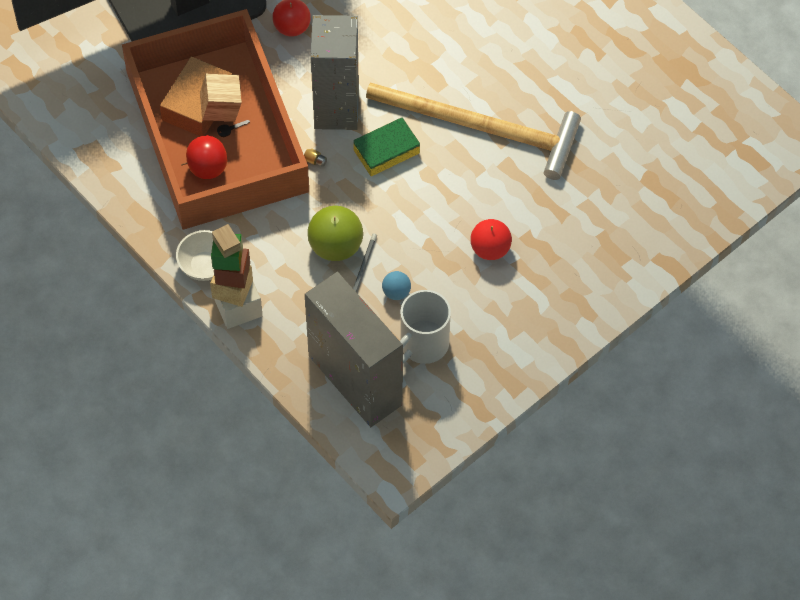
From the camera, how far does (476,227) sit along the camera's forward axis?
3.476 m

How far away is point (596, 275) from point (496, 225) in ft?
0.550

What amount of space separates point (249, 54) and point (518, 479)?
1.080 meters

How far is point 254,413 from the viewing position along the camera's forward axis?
4.408 metres

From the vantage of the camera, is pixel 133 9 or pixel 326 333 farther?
pixel 133 9

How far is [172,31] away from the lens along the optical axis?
360.7cm

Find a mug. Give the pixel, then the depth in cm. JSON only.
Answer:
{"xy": [425, 326], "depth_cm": 344.6}

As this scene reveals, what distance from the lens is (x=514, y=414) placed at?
3.383 meters

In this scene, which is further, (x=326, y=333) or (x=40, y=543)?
(x=40, y=543)

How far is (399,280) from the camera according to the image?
343.9 centimetres

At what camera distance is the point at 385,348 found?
3219 millimetres

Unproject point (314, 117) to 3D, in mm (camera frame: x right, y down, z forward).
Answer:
(-130, -277, 3583)

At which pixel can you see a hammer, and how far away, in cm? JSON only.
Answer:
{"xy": [489, 124], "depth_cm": 358.9}

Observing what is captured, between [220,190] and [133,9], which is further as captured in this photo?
[133,9]

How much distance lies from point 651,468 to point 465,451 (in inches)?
42.25

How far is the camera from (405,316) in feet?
11.166

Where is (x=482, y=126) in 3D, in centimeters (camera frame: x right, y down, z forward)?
(12.6, -26.4, 359.2)

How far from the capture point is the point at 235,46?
12.076 ft

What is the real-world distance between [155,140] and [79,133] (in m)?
0.153
